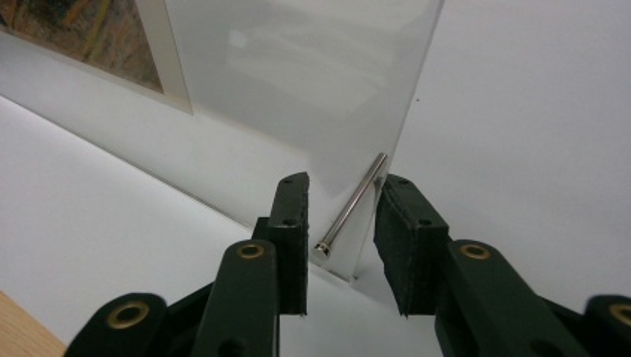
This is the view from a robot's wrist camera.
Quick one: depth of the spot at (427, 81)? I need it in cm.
19.9 cm or so.
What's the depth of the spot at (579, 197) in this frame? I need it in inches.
The camera is 6.0 in from the spot at (579, 197).
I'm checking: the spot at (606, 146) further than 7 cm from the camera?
Yes
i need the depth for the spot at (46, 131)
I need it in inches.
Maybe 7.4 in.
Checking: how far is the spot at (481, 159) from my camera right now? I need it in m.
0.166 m from the camera.
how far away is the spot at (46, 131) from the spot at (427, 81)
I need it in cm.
~23.0 cm
